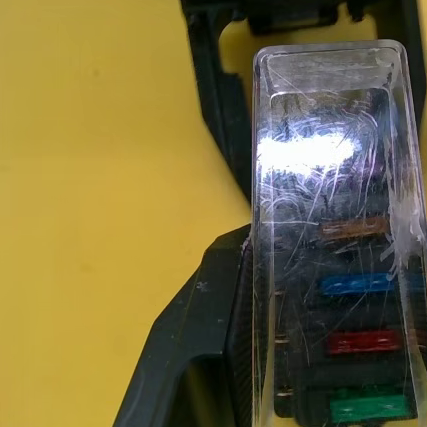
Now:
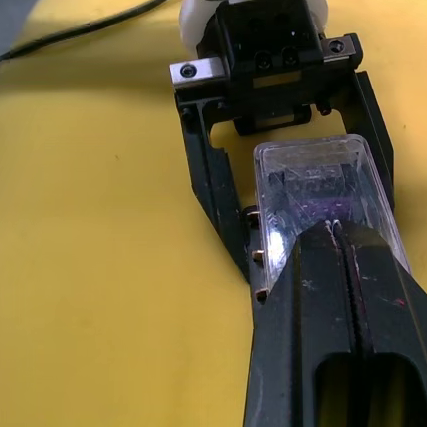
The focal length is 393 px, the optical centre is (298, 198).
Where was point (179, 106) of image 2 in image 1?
[185, 11]
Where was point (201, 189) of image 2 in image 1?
[212, 118]
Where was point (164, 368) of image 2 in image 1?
hidden
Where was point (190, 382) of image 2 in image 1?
hidden
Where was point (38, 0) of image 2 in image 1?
out of view
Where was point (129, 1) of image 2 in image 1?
out of view
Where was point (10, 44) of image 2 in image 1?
out of view
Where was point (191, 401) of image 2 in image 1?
hidden
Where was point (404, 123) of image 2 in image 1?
out of view
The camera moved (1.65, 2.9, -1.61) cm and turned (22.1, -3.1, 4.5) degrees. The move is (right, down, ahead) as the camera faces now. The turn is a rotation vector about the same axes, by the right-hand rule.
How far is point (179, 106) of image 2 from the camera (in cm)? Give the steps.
In image 1: (185, 11)
Lens distortion: small
Corrected for the turn = (185, 11) rotated by (-22.1, 3.1, -4.5) degrees = (210, 184)
Shift in y = 184 - 106 = 78 px
Pixels from centre = 184 - 198 = -14 px
Depth = (focal length × move down - pixels from centre × move ahead) / shift = (393 × 2.9 - (-14) × (-1.61)) / 78 = (1139.7 - 22.54) / 78 = 1117.16 / 78 = 14.3 cm
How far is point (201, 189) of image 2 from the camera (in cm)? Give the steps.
In image 1: (212, 118)
Lens distortion: small
Corrected for the turn = (212, 118) rotated by (-22.1, 3.1, -4.5) degrees = (234, 278)
Shift in y = 278 - 189 = 89 px
Pixels from centre = 278 - 198 = 80 px
Depth = (focal length × move down - pixels from centre × move ahead) / shift = (393 × 2.9 - 80 × (-1.61)) / 89 = (1139.7 - (-128.8)) / 89 = 1268.5 / 89 = 14.3 cm
